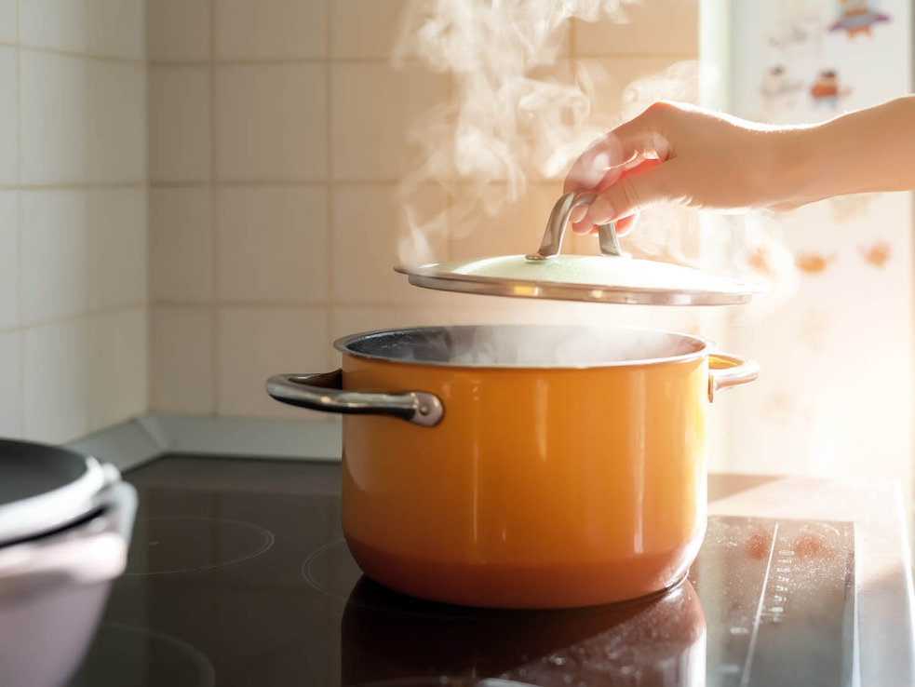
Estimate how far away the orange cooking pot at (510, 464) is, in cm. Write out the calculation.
Endpoints: (266, 382), (754, 378)
True size ≈ 31.8 cm
Apparent size = √((754 - 266)² + (382 - 378)²) = 488 px
Focal length ≈ 1040 px
Depth = focal length · true size / apparent size = 1040 · 31.8 / 488 = 67.8 cm
